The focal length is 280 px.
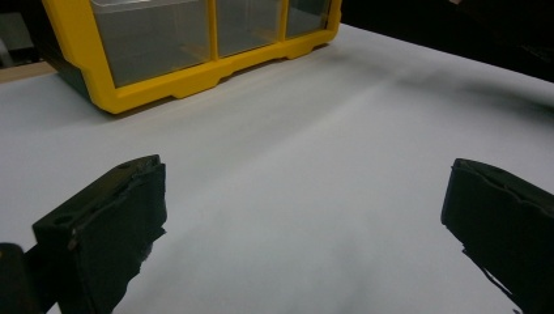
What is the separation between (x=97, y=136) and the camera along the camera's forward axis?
0.803 feet

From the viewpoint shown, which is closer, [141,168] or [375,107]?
[141,168]

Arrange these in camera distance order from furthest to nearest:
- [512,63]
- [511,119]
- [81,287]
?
[512,63] > [511,119] > [81,287]

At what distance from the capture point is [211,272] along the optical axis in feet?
0.53

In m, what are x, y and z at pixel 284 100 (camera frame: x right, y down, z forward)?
(0.008, -0.066, 0.325)

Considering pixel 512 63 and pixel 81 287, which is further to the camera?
pixel 512 63

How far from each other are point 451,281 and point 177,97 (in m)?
0.28

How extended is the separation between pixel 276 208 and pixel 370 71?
0.990 feet

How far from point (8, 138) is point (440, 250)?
34.3cm

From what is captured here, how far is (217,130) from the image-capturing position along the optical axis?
0.881 feet

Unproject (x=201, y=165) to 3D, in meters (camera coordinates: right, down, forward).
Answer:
(-0.060, 0.006, 0.228)

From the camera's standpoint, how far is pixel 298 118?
0.30 meters

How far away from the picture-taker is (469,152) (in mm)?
276

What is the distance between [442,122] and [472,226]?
0.28 meters

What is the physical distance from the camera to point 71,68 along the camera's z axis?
254 millimetres

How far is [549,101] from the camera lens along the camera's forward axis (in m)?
0.39

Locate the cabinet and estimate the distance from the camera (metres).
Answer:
(188, 45), 0.297 metres

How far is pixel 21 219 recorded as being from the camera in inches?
6.93
